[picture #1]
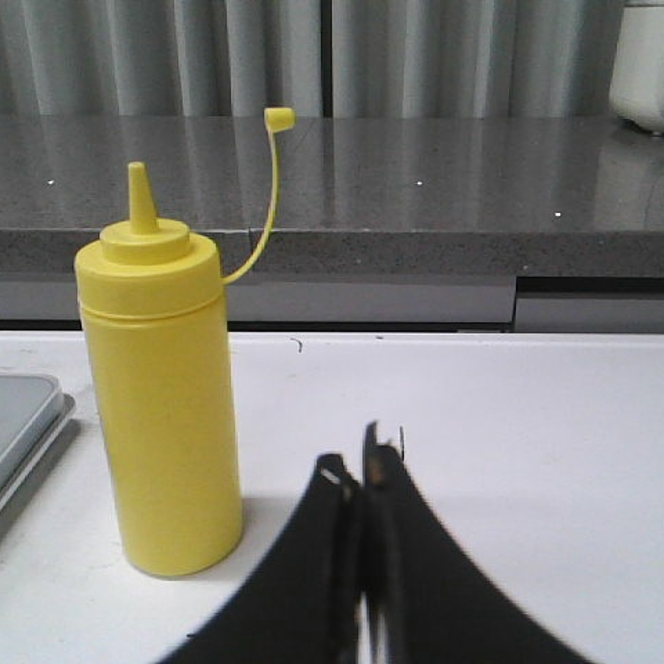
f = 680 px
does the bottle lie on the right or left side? left
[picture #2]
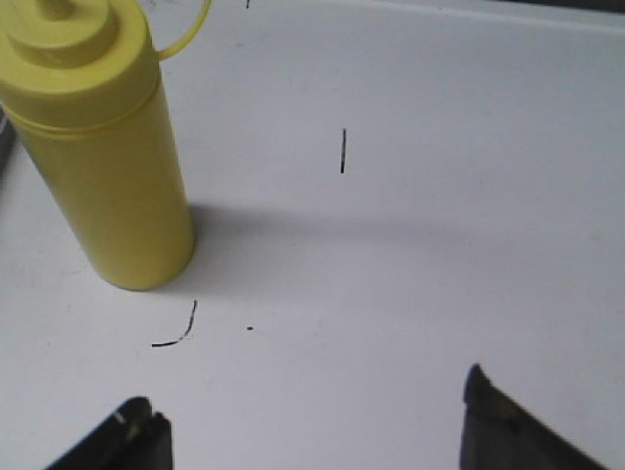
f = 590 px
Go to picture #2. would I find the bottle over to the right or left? left
